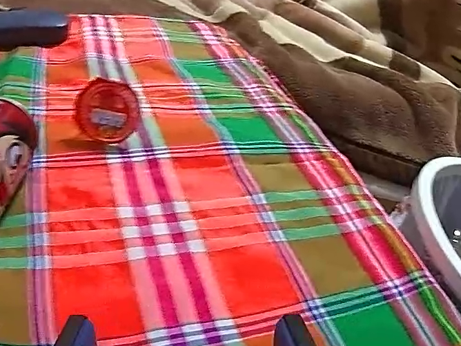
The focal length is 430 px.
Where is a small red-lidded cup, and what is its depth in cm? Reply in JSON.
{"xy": [105, 111], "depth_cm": 28.0}
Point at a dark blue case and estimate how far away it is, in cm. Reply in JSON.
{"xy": [4, 29], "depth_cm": 38.7}
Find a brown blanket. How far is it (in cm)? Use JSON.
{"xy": [400, 40], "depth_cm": 83.0}
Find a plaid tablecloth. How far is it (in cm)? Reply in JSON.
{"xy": [165, 282], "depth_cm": 21.4}
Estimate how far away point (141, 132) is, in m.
0.31
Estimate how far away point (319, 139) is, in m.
0.34
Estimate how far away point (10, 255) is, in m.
0.21
